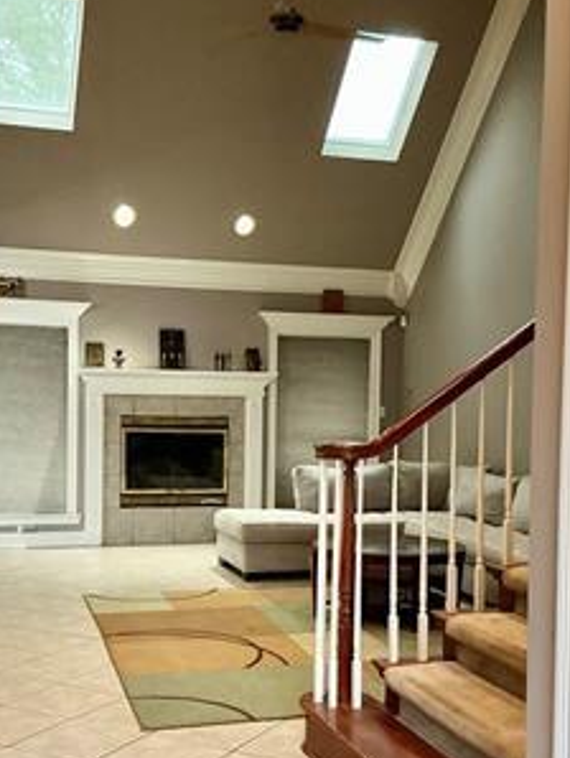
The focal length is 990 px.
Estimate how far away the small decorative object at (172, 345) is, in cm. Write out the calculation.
Edges: (172, 327), (172, 370)
Real span ≈ 40.5 cm
Span in pixels = 370 - 327 = 43 px
Depth = focal length * real span / span in pixels = 990 * 40.5 / 43 = 932.4 cm
